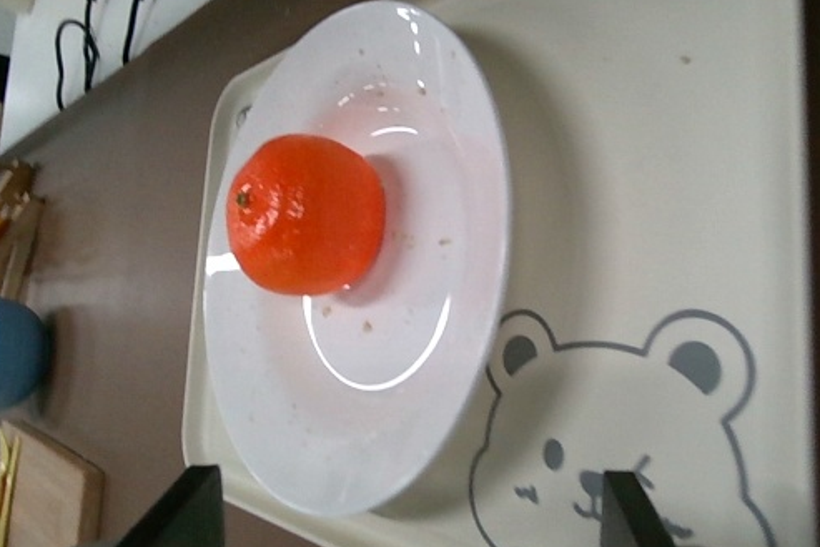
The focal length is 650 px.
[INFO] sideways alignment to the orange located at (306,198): left: 5.2cm
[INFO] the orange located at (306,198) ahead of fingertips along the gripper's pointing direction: 11.6cm
